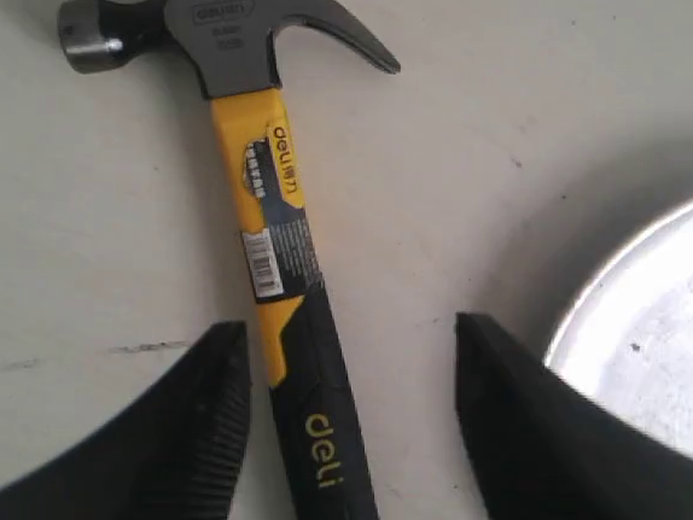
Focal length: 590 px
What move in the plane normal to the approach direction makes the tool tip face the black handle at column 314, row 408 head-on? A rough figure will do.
0.01 m to the left / 0.07 m down.
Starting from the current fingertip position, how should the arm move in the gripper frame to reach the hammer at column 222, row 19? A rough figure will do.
0.04 m to the left / 0.06 m up / 0.09 m forward.
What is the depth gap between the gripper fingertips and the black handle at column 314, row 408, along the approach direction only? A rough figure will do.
0.07 m.
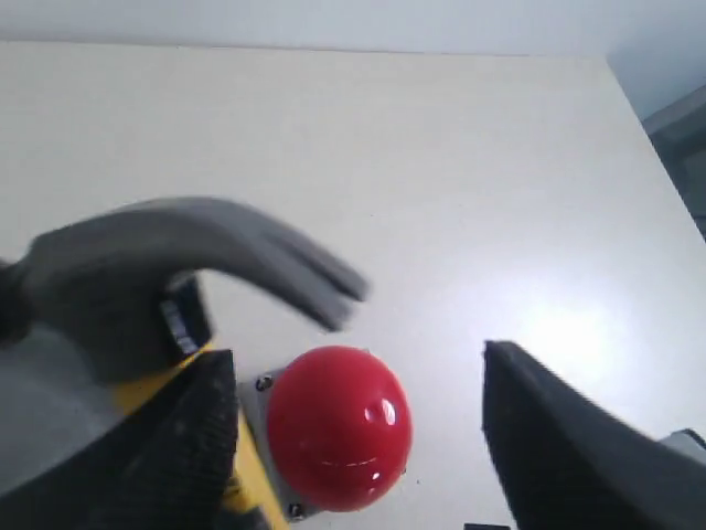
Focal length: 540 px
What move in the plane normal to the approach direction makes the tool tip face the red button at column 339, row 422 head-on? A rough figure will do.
0.01 m to the left / 0.12 m down.
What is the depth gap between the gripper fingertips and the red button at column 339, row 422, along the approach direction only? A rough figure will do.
0.14 m.
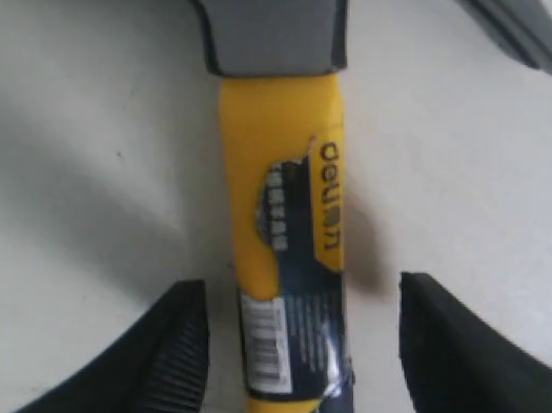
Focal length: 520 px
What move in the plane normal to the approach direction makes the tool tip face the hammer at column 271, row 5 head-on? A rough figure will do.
0.01 m to the left / 0.07 m up.
